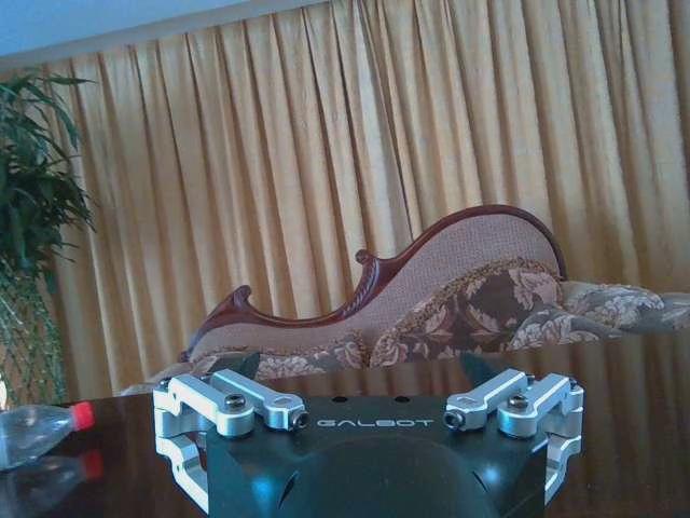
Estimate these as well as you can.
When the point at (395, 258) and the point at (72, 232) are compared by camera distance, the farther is the point at (72, 232).
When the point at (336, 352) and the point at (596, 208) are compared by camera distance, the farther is the point at (596, 208).
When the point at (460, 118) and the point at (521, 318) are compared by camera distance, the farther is the point at (460, 118).
